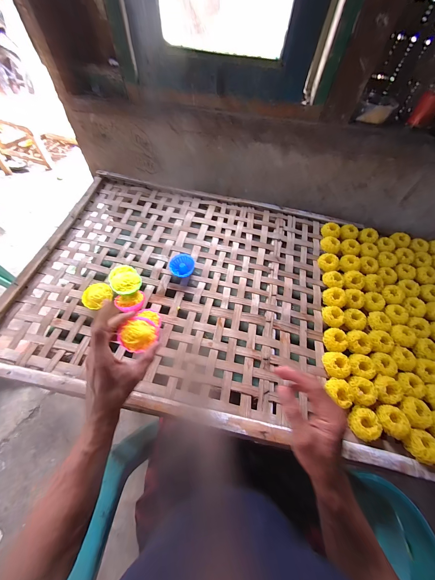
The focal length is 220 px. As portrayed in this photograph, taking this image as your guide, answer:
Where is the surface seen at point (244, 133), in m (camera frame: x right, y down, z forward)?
(0.085, -0.493, 0.678)

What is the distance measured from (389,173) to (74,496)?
1.05 m

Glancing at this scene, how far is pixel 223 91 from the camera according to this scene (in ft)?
2.01

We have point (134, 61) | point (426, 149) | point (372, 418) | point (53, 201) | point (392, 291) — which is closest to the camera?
point (372, 418)

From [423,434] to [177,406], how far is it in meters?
0.43

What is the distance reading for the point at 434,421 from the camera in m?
0.39

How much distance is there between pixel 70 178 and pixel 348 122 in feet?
6.55

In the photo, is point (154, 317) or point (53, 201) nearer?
point (154, 317)

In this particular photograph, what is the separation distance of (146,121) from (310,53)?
18.76 inches

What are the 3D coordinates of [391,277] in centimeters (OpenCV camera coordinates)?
(44.2, -3.1, 54.9)

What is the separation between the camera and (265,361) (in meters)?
0.44

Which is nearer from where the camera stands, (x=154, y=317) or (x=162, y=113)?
(x=154, y=317)

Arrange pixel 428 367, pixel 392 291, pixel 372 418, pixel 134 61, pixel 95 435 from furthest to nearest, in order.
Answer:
pixel 134 61 > pixel 392 291 > pixel 428 367 > pixel 372 418 > pixel 95 435

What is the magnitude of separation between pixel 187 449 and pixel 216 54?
3.198ft

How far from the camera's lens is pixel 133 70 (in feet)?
1.95

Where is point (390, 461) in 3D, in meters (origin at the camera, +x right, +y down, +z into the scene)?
(0.288, 0.285, 0.360)

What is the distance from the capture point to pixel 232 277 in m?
0.54

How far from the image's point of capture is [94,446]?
30.2 centimetres

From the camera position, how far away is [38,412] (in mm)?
935

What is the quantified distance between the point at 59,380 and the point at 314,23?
3.088ft

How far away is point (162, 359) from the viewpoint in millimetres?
447

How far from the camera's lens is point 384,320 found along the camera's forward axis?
49.1cm
